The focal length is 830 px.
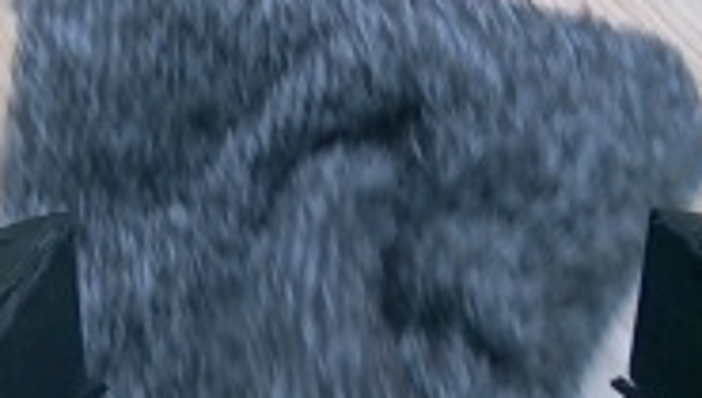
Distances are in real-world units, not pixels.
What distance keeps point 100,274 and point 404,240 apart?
0.187 feet

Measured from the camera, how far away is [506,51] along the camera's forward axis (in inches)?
6.20

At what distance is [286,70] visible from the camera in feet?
0.509

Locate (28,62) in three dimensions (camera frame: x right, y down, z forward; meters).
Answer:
(-0.059, -0.025, 0.146)

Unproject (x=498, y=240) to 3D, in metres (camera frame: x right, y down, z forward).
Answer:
(0.028, 0.008, 0.159)

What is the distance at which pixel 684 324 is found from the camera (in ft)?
0.290

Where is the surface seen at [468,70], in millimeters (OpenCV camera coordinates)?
(21, -24, 155)

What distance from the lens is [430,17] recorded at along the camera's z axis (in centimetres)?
15.6

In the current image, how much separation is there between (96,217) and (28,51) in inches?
1.30

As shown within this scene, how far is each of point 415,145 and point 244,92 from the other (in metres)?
0.034

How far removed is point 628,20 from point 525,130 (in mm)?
74

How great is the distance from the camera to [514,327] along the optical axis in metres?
0.156

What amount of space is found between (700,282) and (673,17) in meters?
0.149

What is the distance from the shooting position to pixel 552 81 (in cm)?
15.9

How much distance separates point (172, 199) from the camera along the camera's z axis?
0.155 metres

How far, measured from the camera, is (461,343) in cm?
15.4

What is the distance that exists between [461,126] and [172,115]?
54 mm

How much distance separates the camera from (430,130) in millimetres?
156
